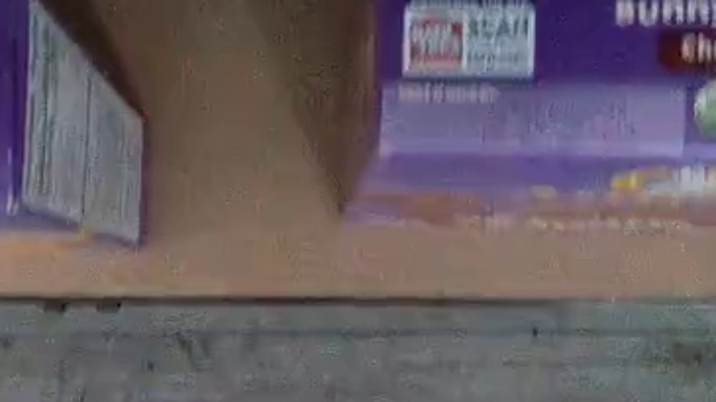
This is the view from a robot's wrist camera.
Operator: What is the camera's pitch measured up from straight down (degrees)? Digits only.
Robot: 6
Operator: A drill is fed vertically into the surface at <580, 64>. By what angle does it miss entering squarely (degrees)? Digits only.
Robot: 4
